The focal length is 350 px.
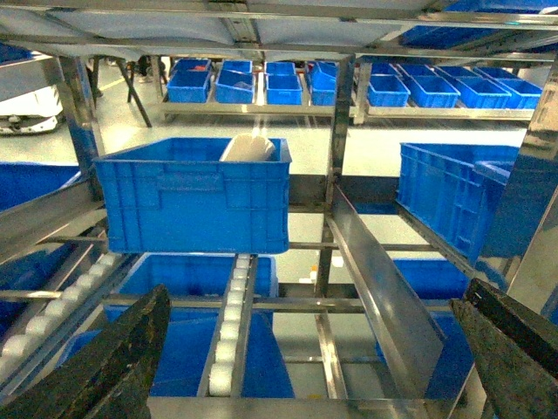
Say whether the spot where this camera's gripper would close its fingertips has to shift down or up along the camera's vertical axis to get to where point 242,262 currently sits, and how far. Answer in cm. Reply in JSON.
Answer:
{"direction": "down", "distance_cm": 5.1}

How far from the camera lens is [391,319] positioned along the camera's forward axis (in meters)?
0.475

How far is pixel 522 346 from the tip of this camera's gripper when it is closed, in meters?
0.050

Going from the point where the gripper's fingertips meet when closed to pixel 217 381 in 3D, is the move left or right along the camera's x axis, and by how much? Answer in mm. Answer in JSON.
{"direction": "left", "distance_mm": 79}

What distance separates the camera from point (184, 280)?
44.94 inches

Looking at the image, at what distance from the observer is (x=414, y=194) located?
86.2 cm

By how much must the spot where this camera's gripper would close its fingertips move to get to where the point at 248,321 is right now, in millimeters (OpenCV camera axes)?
(-60, 115, 376)

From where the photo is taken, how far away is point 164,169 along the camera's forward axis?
55.8 centimetres

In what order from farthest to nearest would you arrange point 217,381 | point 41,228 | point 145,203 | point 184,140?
point 184,140
point 41,228
point 145,203
point 217,381

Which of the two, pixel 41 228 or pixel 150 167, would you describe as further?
pixel 41 228

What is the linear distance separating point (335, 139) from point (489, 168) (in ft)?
1.525

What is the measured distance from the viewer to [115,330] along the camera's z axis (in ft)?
0.260

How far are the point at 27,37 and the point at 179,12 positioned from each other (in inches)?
14.40

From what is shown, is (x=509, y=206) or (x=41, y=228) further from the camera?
(x=41, y=228)

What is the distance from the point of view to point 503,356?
85 millimetres

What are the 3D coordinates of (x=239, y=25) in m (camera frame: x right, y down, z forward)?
(-0.060, -0.247, 0.447)

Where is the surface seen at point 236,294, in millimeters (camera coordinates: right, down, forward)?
(-73, 110, 518)

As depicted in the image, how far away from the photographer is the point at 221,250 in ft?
1.994

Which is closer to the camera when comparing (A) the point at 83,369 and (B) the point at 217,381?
(A) the point at 83,369

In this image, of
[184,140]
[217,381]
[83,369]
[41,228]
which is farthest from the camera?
[184,140]

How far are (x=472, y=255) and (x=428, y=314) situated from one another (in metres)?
0.267

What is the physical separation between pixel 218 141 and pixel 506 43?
2.135 feet

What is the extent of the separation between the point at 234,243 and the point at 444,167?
43.6 centimetres

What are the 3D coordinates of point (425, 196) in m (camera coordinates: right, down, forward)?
(0.314, -0.051, 0.796)

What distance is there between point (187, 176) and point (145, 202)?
86 millimetres

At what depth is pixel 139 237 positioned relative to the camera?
0.598 meters

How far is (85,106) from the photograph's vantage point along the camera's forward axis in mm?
862
